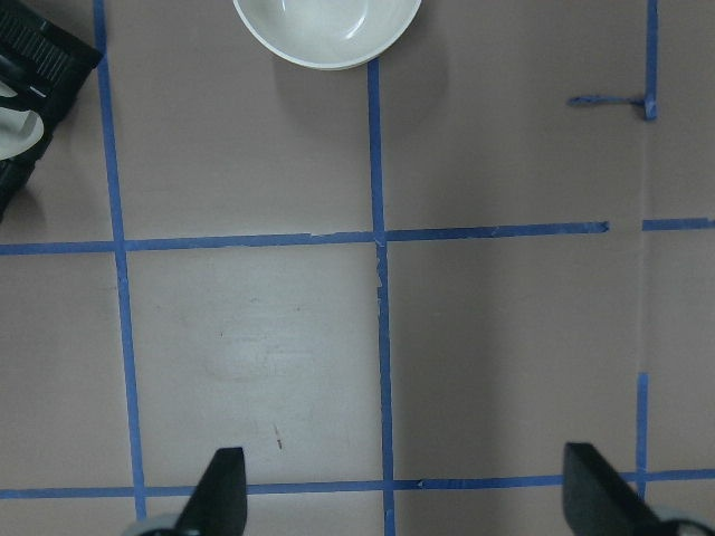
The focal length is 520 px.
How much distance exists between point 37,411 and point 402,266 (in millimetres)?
379

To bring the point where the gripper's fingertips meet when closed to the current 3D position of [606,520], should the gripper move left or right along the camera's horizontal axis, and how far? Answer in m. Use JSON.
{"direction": "right", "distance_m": 0.045}

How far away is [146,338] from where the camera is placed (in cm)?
48.8

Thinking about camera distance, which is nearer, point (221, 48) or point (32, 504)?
point (221, 48)

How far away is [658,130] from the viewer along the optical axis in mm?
458

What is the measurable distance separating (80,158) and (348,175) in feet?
0.80

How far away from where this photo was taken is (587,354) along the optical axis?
1.580 ft

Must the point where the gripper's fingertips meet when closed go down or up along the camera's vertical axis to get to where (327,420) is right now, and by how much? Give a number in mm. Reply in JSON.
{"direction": "down", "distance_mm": 88}

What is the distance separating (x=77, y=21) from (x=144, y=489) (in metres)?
0.44

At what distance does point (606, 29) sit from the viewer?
1.478 ft

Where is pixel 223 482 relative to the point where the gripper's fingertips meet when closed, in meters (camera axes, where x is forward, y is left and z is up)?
(-0.035, 0.045, 0.006)

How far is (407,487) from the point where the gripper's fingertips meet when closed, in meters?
0.37

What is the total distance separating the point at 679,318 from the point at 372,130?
13.06 inches

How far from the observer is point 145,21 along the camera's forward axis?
0.46 metres

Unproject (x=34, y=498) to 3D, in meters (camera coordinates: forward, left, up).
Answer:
(0.507, 0.324, -0.229)

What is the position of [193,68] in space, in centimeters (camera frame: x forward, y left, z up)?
(46.1, 15.1, 17.7)

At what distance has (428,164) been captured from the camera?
46.6 centimetres

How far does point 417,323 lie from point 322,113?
0.21 m

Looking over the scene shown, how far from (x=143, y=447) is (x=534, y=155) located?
459mm

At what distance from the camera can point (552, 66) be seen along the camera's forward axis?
0.46 meters

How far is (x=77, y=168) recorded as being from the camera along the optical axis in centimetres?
47.3

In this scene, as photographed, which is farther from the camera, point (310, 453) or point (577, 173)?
point (310, 453)

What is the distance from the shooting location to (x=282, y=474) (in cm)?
50.0

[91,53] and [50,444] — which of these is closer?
[91,53]

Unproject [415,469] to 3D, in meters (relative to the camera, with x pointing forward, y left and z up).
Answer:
(0.497, -0.051, -0.195)
